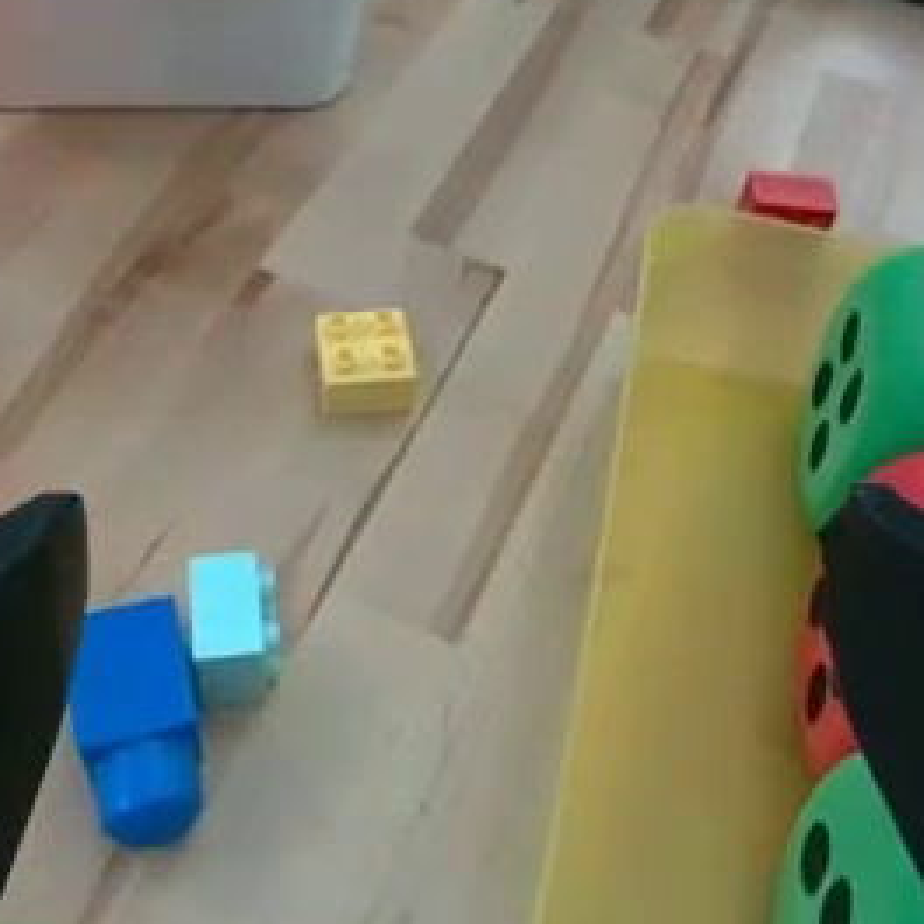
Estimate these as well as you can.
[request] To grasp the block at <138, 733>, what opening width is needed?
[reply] about 3.2 cm
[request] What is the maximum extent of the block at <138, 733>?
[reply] about 6.2 cm
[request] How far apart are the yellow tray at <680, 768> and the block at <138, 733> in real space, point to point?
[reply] about 15.2 cm
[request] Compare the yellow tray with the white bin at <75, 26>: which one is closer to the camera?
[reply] the yellow tray
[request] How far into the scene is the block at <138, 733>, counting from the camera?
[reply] about 29.2 cm
